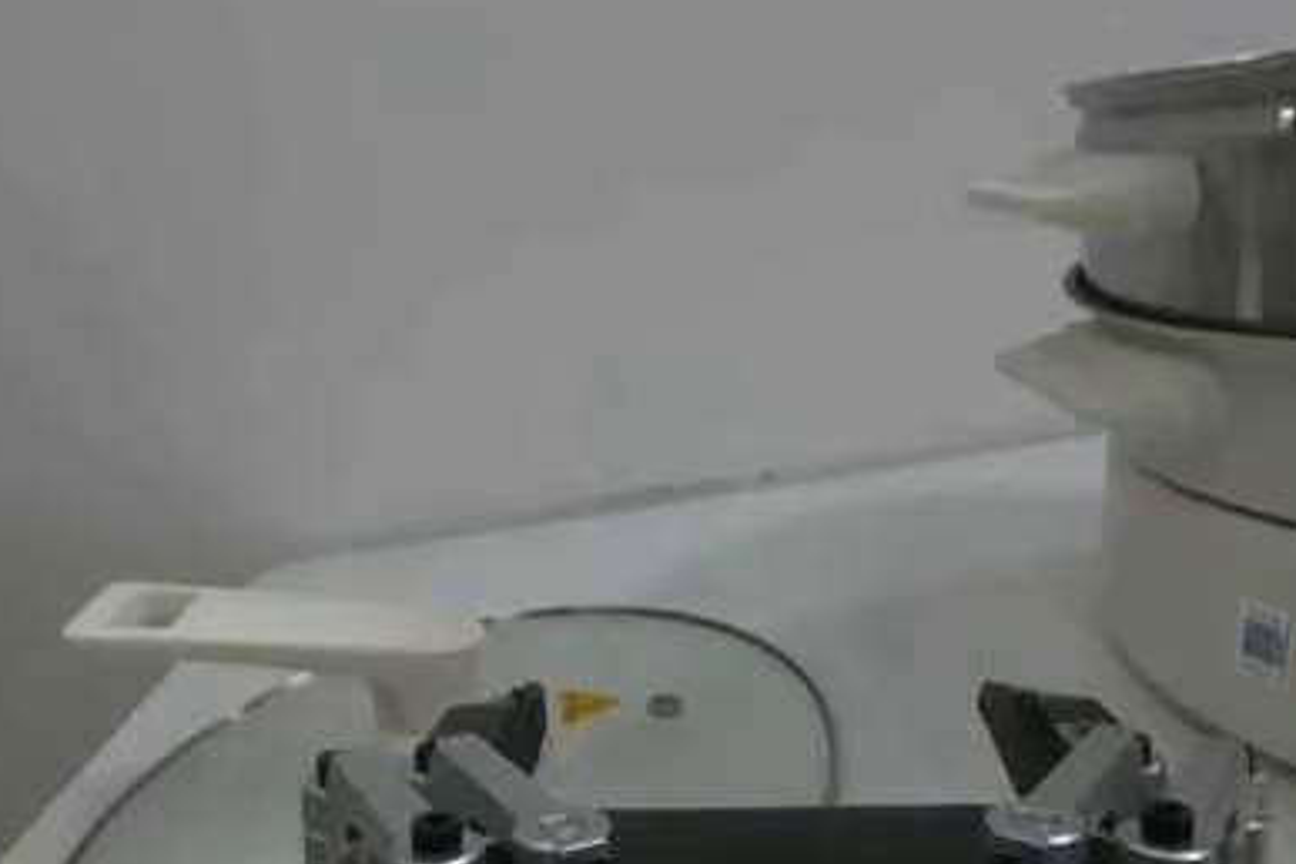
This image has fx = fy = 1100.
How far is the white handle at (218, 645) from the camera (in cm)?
37.7
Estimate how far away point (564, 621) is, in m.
0.547
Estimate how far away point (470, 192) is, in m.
0.653
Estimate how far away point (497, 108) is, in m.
0.639
